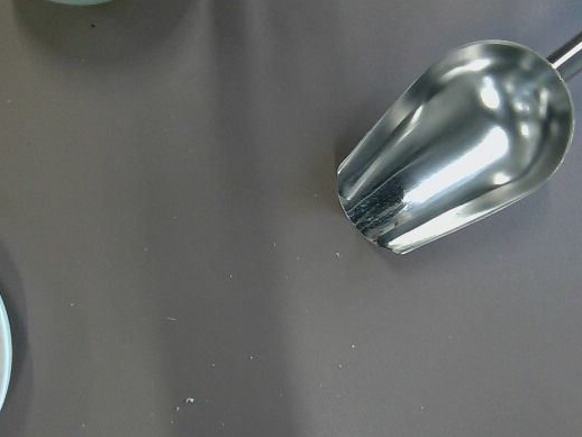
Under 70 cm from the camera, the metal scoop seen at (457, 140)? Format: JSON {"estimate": true}
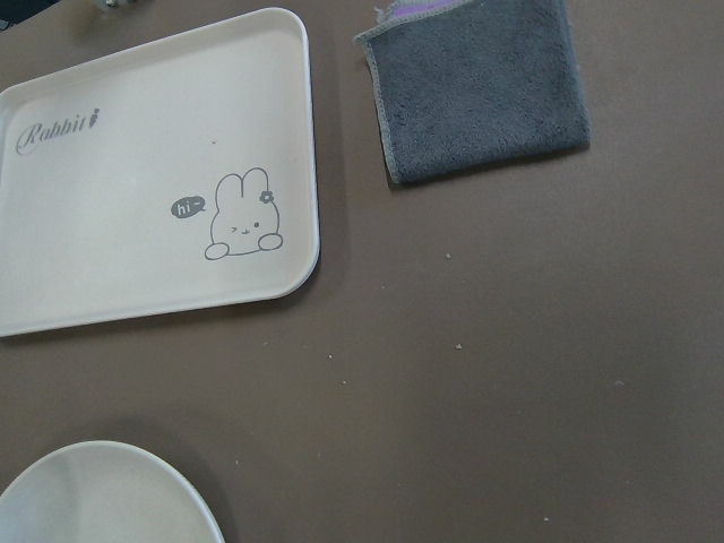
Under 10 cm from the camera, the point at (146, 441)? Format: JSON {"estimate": false}
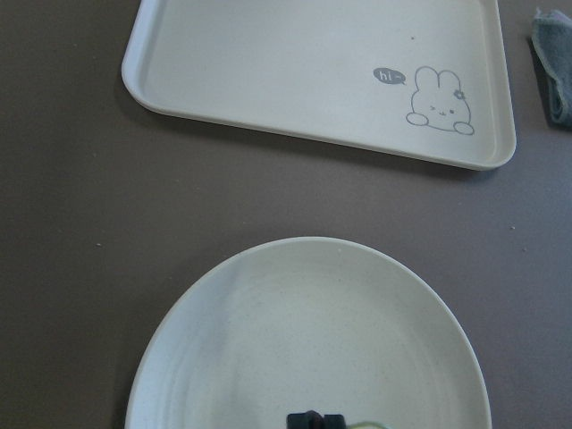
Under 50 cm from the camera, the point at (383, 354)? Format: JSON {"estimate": true}
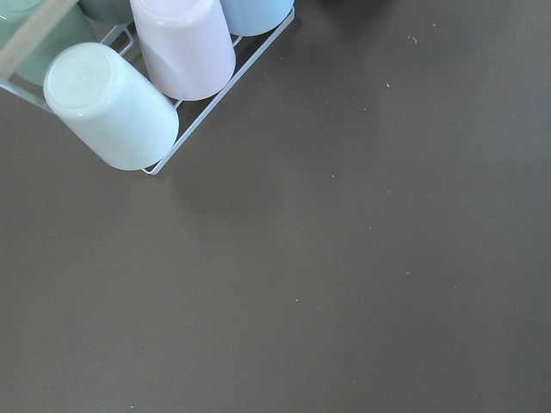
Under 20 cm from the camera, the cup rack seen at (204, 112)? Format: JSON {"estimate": false}
